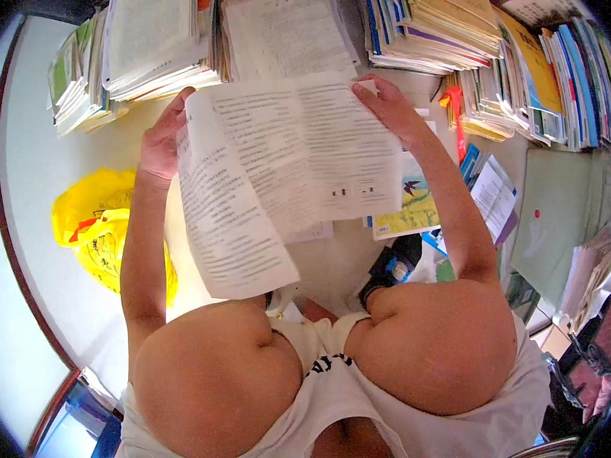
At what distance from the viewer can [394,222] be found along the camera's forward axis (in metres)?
0.513

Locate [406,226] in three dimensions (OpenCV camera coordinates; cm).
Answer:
(23.9, -0.5, 51.7)

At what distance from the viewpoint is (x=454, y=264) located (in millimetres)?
357

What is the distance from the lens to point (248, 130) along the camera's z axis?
0.828 ft

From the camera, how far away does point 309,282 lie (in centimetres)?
63.9

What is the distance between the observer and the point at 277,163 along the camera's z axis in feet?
0.938

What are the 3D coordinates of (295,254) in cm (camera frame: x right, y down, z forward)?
(-2.7, 6.8, 61.1)

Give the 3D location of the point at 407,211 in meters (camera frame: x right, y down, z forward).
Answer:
(0.235, -0.039, 0.505)

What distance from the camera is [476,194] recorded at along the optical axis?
0.525m

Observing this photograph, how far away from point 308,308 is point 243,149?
54.1 cm

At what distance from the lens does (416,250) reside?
58.3 cm

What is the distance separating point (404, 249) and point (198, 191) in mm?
507

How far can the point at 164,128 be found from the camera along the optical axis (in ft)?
0.751

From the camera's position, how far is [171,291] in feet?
1.994

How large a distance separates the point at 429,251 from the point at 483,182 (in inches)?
10.25
